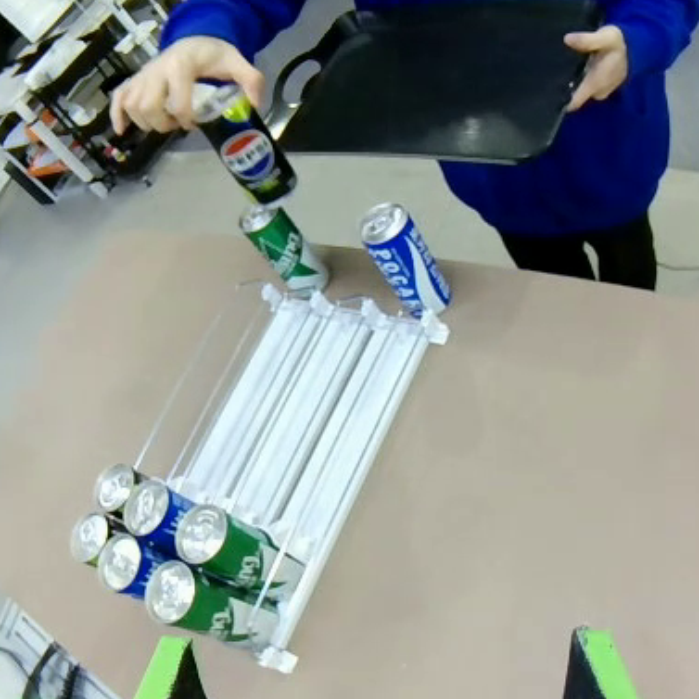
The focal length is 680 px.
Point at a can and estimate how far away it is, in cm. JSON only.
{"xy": [392, 238], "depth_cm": 61.5}
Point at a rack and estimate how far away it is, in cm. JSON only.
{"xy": [269, 432], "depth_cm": 72.5}
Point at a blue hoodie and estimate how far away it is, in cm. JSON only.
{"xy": [597, 177], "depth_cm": 86.0}
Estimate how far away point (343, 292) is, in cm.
78.2
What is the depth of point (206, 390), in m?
0.80
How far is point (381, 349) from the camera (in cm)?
71.4
